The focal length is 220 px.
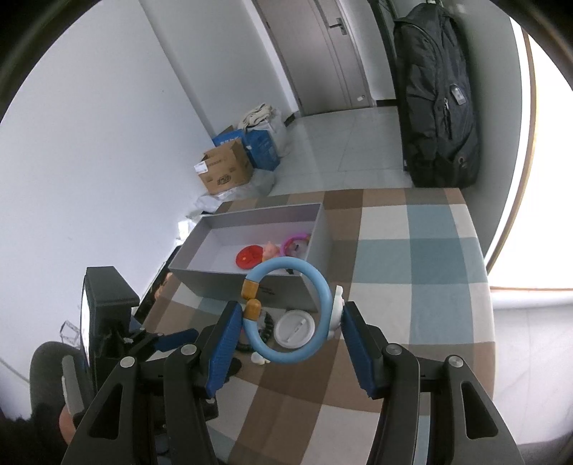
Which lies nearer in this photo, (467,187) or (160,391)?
(160,391)

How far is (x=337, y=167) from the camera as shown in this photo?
4.046 feet

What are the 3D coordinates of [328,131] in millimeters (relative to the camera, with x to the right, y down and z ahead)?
(312, -1027, 1715)

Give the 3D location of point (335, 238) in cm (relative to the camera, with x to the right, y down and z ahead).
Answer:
(5.5, -1.3, 27.7)

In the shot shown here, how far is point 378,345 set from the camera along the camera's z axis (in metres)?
0.078

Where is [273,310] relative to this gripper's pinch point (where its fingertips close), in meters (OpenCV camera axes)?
(-0.022, 0.031, 0.106)

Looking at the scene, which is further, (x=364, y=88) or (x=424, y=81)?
(x=364, y=88)

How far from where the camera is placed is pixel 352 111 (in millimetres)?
1962

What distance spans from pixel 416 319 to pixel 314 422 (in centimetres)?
12.8

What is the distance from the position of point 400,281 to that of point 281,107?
241.1cm

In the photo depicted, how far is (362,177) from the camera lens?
1090mm

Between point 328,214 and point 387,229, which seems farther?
point 328,214

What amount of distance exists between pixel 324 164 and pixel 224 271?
1.191 meters

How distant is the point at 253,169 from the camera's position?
1.259 m

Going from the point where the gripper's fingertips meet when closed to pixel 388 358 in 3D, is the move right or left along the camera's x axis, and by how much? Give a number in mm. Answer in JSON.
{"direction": "right", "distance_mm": 34}

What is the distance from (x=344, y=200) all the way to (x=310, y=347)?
0.840ft

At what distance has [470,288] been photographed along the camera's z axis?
164 mm

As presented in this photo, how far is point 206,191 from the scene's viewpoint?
126.3 centimetres

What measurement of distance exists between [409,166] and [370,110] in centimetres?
191.2

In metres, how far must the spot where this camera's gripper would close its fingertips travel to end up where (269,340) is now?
0.102

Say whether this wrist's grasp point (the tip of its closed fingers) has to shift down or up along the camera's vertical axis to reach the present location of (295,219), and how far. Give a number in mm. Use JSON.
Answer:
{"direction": "up", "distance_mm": 71}

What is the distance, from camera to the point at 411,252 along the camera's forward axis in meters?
0.221

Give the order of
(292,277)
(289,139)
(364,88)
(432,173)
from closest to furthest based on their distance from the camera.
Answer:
(292,277) → (432,173) → (289,139) → (364,88)

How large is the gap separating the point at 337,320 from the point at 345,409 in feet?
0.337

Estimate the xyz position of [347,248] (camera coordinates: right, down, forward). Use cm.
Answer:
(6.6, -0.1, 25.9)

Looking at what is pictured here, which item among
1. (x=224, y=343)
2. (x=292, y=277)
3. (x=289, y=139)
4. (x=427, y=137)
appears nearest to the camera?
(x=224, y=343)

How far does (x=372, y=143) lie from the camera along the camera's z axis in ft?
4.356
